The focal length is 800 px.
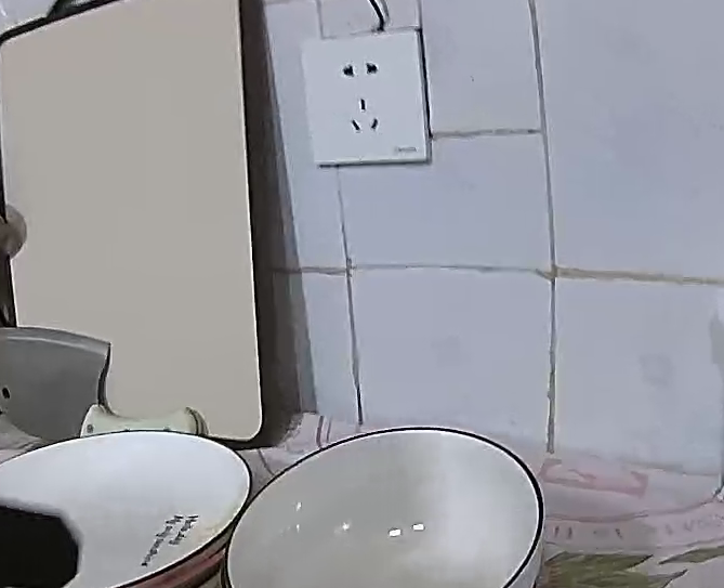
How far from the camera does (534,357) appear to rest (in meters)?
0.568

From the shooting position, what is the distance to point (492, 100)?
0.534 m

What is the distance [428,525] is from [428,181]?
0.294 m

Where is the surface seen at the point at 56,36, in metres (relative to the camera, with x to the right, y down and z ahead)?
(-0.254, -0.236, 0.645)

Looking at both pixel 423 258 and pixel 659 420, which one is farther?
pixel 423 258

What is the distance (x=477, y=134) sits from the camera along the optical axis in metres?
0.545

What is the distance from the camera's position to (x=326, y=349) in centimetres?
64.1

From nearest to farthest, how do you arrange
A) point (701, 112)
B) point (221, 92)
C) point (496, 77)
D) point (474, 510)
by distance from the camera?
point (474, 510), point (701, 112), point (496, 77), point (221, 92)

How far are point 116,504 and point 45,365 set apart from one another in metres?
0.233

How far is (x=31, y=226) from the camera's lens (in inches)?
27.05

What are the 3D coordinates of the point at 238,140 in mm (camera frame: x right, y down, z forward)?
(-88, -115, 584)

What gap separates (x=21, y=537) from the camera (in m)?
0.135

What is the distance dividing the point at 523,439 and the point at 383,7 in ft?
1.077

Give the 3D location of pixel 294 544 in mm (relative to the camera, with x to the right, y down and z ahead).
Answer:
(-27, 102, 318)

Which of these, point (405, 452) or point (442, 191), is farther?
point (442, 191)

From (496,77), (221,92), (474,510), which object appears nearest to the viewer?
(474,510)

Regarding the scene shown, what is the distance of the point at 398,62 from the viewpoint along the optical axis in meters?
0.549

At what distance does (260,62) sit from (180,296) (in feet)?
0.630

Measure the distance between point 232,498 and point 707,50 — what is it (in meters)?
0.407

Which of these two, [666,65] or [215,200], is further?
[215,200]

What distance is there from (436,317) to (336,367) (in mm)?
98

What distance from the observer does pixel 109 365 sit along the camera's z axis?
666 mm

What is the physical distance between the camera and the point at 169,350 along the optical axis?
63.4cm
